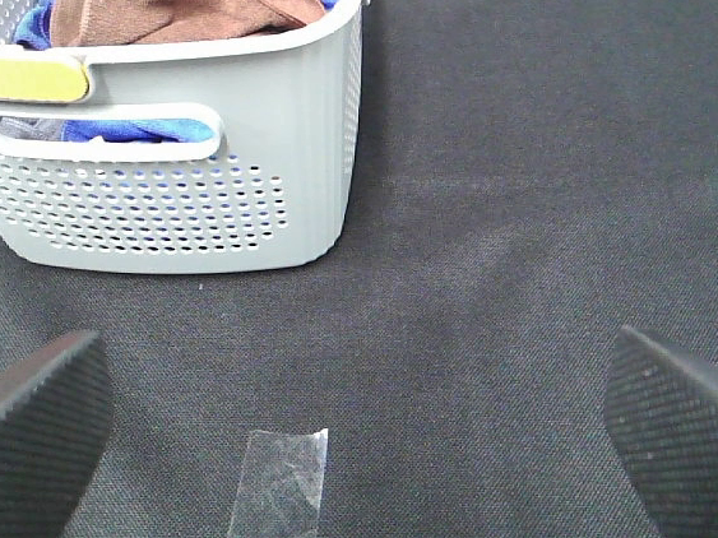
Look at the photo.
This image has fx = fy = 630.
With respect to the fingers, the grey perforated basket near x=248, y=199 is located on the left.
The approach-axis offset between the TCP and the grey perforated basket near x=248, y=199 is 236 mm.
